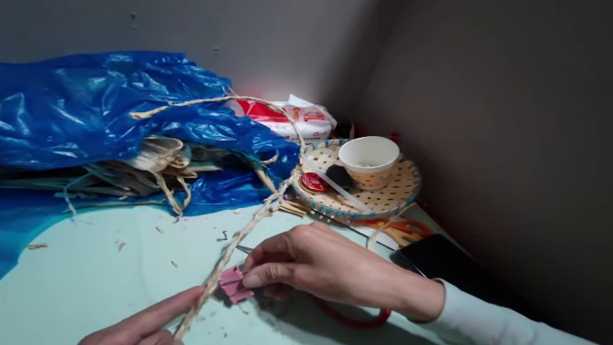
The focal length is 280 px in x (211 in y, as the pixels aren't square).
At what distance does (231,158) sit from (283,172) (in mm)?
84

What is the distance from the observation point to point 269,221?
34.2cm

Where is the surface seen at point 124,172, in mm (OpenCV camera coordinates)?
(-211, -1, 316)

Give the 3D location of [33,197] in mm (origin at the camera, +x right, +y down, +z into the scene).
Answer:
(-300, 37, 293)

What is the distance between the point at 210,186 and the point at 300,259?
0.547 ft

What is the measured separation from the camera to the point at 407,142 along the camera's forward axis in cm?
45.1

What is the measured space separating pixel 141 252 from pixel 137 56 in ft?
1.018

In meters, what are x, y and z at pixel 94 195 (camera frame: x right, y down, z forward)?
(-0.244, 0.036, 0.311)

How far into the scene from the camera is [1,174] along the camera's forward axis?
29.0 centimetres

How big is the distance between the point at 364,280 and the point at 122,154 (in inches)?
9.80

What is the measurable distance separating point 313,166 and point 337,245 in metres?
0.236

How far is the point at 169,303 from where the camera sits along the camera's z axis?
0.199m

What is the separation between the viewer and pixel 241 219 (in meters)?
0.334

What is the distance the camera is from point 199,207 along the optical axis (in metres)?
0.324

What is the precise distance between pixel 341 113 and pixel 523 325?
462mm

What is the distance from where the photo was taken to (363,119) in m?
0.574

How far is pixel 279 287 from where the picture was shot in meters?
0.246

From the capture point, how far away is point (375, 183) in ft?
1.298
